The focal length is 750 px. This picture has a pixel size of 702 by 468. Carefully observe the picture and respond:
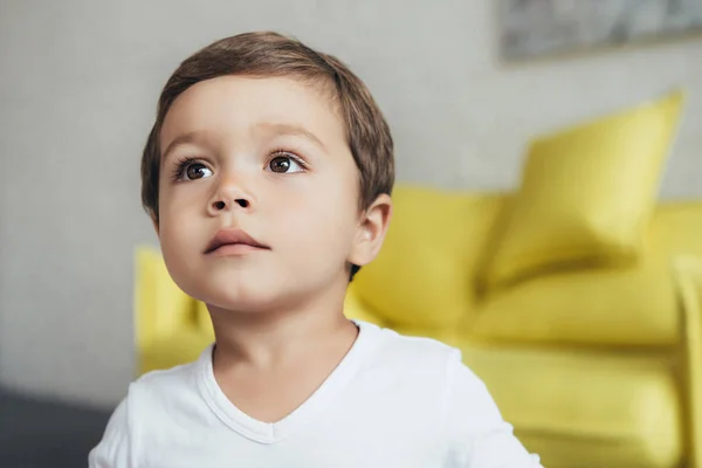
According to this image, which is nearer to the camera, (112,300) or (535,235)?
(535,235)

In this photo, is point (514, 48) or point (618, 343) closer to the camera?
point (618, 343)

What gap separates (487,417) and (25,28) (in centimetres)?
351

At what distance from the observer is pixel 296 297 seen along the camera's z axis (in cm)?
58

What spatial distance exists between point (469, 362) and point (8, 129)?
2.90m

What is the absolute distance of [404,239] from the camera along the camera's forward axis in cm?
204

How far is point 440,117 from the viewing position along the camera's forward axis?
2502mm

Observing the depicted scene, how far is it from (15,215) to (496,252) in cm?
256

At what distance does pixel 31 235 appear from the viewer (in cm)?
351

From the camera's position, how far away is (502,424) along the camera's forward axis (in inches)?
24.4

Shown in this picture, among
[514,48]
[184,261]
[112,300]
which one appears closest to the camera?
[184,261]

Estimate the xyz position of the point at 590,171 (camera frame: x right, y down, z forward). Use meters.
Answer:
(0.55, -0.15, 1.74)

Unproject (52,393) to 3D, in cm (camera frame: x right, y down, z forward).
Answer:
(-135, 72, 341)

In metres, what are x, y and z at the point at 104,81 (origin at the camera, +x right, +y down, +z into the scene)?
(-1.07, -0.66, 3.26)

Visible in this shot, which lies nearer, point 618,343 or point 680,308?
point 680,308

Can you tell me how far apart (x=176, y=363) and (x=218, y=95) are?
1298 millimetres

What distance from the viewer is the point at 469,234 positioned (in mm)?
2027

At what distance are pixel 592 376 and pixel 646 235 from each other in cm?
52

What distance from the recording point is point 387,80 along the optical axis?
2.57 meters

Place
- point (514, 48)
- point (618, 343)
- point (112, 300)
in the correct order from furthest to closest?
point (112, 300)
point (514, 48)
point (618, 343)

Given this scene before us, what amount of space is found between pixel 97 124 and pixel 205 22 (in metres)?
0.72

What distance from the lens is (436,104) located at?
251cm

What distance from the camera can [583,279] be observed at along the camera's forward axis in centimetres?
165
